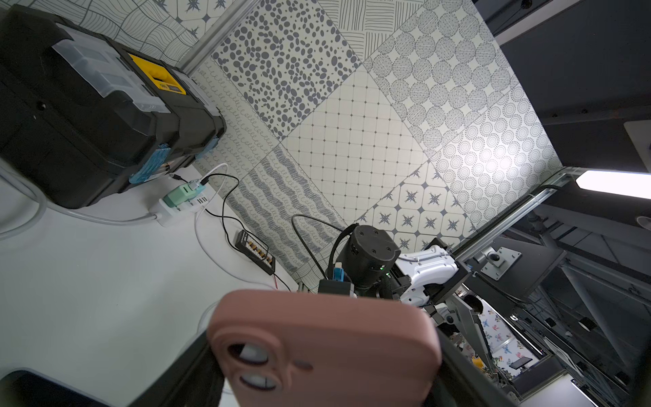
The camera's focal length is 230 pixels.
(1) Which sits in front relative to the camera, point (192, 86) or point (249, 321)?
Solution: Point (249, 321).
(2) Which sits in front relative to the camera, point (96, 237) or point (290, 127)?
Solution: Point (96, 237).
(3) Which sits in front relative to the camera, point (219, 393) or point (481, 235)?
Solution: Point (219, 393).
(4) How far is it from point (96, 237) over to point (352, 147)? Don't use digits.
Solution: Six hundred twenty millimetres.
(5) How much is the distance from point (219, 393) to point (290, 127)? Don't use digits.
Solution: Six hundred ninety-seven millimetres.
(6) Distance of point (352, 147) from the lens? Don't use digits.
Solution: Seven hundred twenty-nine millimetres.
